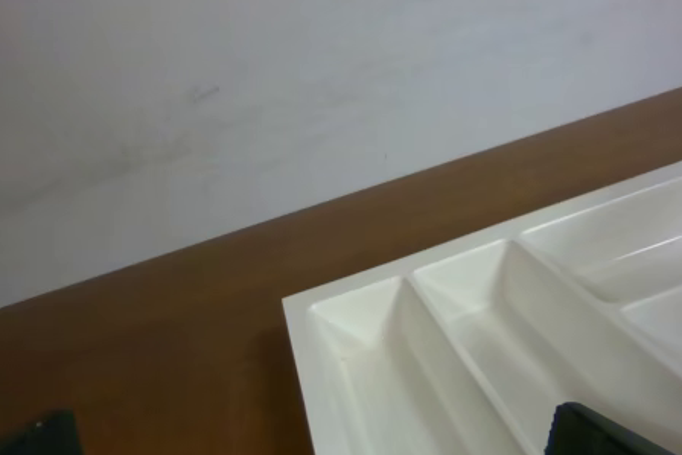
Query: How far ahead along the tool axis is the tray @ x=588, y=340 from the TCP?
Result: approximately 164 mm
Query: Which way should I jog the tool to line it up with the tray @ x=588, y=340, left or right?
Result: right
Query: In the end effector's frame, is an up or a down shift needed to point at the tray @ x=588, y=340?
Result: down
